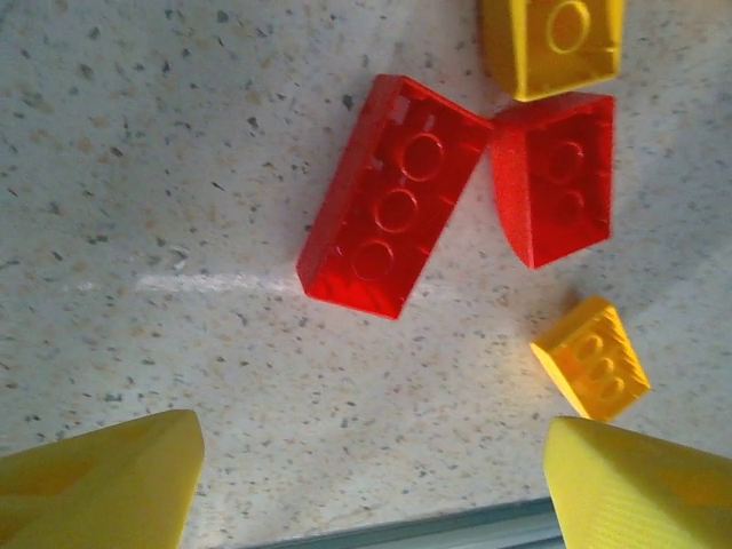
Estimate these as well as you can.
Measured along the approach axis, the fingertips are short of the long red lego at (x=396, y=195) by 5 cm.
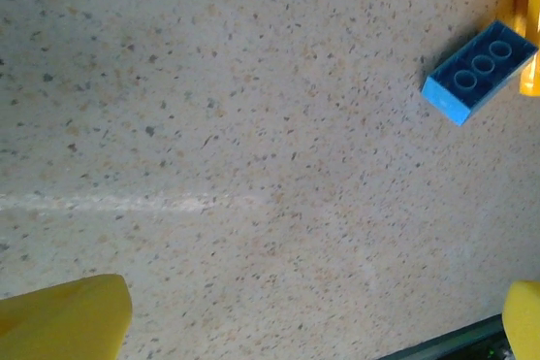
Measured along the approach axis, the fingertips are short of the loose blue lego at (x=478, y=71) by 15 cm.
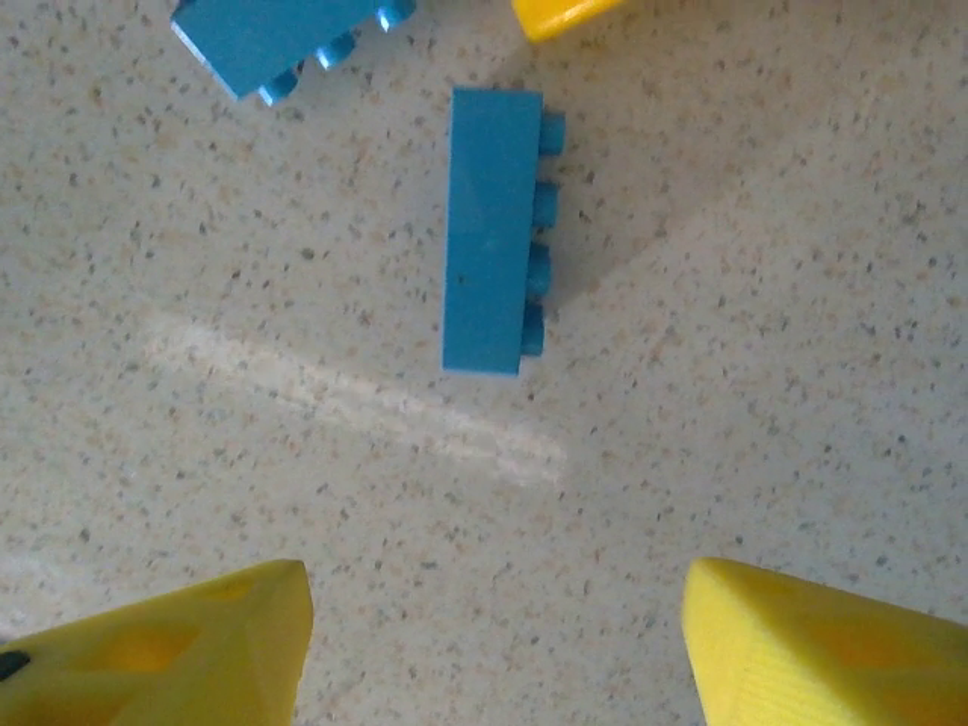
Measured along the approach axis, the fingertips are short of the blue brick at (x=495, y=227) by 6 cm.
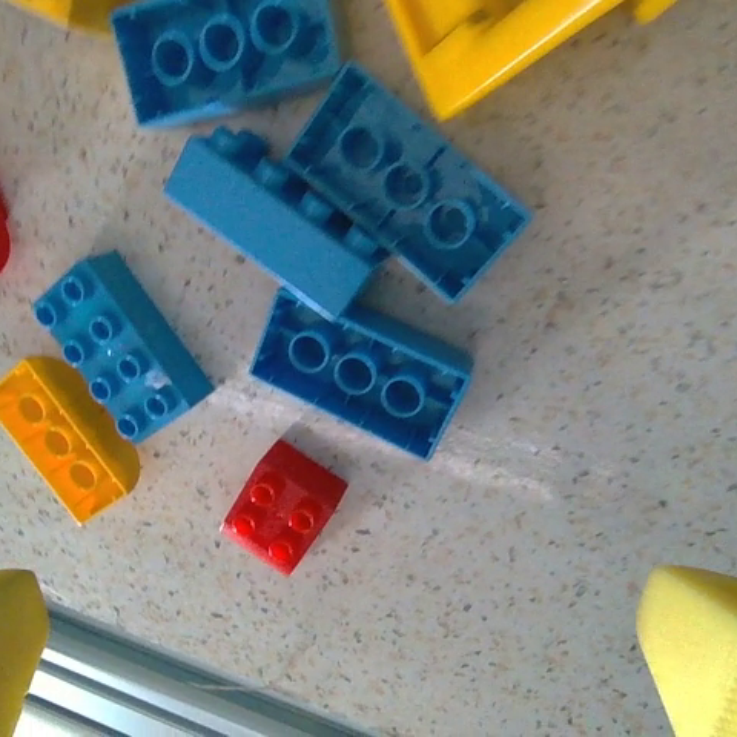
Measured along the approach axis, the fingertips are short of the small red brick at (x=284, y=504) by 10 cm.
